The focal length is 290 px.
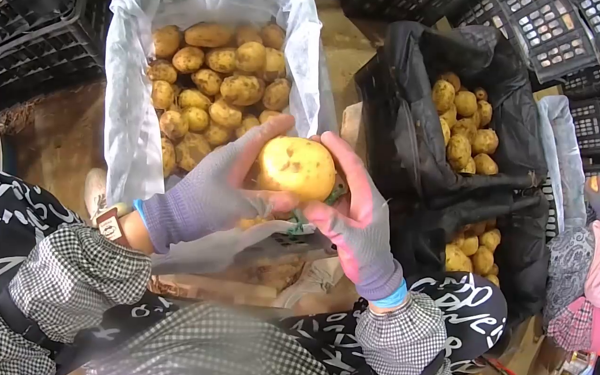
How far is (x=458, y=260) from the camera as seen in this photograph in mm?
635

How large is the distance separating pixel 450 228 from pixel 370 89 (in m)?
0.41

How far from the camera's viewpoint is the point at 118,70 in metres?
0.35

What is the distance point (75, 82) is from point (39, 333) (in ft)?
2.17

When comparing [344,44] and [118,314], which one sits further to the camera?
[344,44]

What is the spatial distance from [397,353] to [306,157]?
24.7 cm

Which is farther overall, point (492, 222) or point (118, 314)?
point (492, 222)

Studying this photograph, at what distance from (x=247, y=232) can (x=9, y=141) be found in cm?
81.2

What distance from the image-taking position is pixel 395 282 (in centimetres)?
28.6

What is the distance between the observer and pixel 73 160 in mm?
571

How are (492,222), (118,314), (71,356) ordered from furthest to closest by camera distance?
(492,222)
(118,314)
(71,356)

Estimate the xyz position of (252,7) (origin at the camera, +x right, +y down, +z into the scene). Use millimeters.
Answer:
(-78, -358, 485)

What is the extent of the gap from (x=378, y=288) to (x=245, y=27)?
553 mm

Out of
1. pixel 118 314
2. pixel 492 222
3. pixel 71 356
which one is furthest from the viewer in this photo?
pixel 492 222

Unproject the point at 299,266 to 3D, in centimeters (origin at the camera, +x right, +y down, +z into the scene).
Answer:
(0.2, 18.8, 67.3)

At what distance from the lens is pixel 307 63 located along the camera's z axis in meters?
0.45

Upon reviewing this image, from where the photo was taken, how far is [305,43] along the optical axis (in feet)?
1.47

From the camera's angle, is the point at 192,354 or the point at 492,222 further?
the point at 492,222

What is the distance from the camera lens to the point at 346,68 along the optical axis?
79.7 cm

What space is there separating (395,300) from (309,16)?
45.5 cm

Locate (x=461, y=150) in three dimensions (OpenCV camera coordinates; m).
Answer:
(0.422, -0.100, 0.657)

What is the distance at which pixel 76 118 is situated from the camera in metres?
0.57

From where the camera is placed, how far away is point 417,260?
48.9 cm
